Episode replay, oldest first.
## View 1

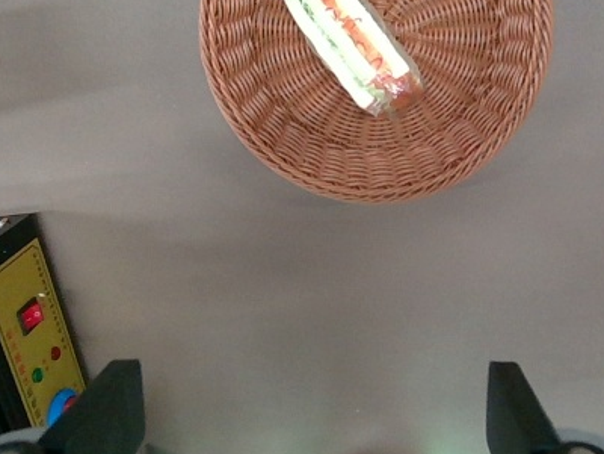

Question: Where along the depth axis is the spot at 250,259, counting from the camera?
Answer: 62.5 cm

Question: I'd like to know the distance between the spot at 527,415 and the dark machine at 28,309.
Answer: 58.1 cm

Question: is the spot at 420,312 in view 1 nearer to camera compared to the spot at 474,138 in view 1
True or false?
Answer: false

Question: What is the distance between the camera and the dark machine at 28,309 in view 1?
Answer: 60.8 cm

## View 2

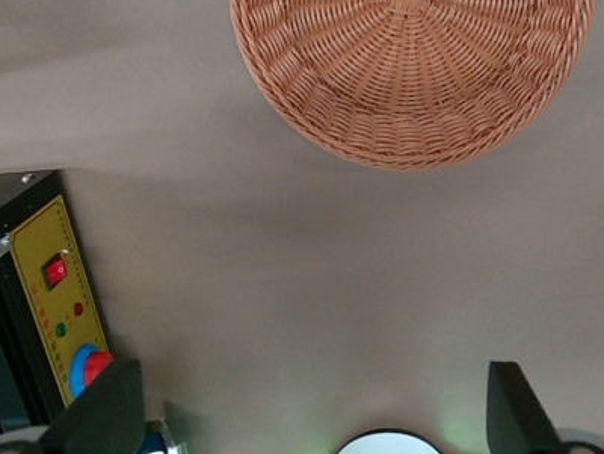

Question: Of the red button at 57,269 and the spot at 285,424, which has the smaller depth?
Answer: the red button at 57,269

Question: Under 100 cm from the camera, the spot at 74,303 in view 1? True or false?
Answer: true

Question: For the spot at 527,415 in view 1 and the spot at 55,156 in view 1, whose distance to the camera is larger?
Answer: the spot at 55,156 in view 1

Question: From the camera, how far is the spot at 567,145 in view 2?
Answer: 53.9 cm

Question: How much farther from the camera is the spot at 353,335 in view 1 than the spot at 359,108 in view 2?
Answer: 11.4 cm

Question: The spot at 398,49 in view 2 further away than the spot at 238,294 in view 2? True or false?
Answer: false

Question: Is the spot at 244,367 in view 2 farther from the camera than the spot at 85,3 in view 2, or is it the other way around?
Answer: the spot at 244,367 in view 2

